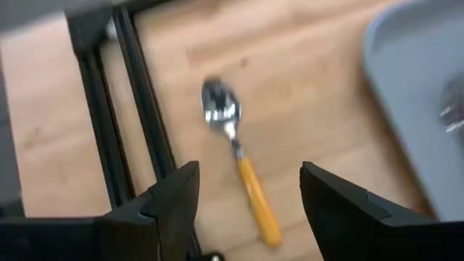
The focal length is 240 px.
- Would the tool's pointing direction hit within 5 cm of the spoon at pixel <220, 101>? Yes or no?
- Yes.
- How far ahead of your fingertips is the spoon at pixel <220, 101>, counting only the way the gripper faces?
- Around 18.5 cm to go.
